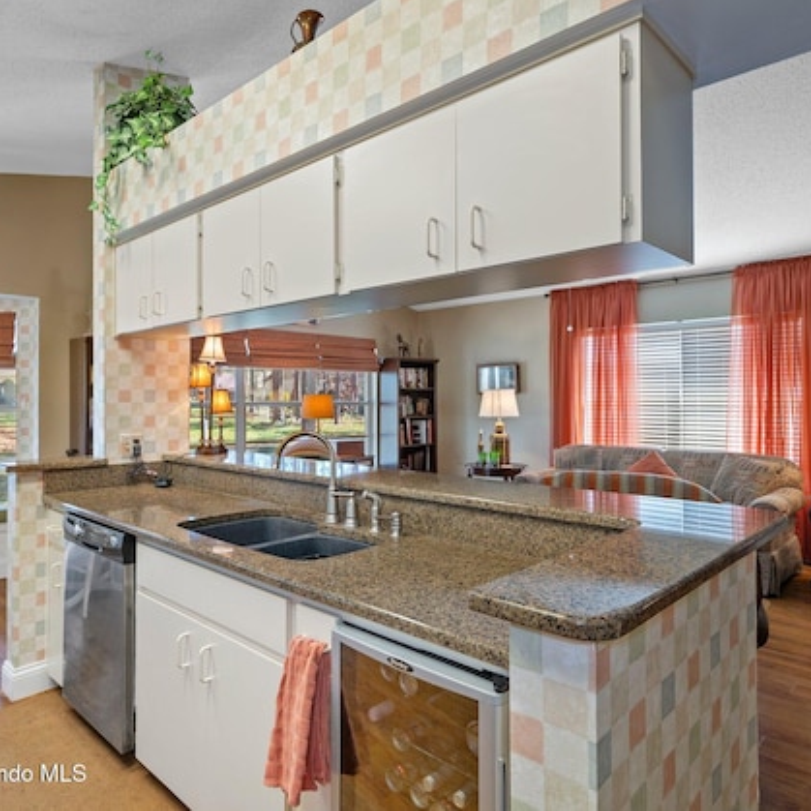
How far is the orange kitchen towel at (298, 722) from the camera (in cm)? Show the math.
Edge pixels: (318, 639), (291, 809)
Real size ≈ 40.5 cm
Size in pixels = sqrt((318 - 291)^2 + (809 - 639)^2) = 172 px
Focal length ≈ 640 px
Distance from the camera = focal length * real size / size in pixels = 640 * 40.5 / 172 = 150.7 cm
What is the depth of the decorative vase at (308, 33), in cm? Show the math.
Edge pixels: (312, 8), (293, 52)
Real size ≈ 16.9 cm
Size in pixels = sqrt((312 - 293)^2 + (52 - 8)^2) = 48 px
Distance from the camera = focal length * real size / size in pixels = 640 * 16.9 / 48 = 225.3 cm
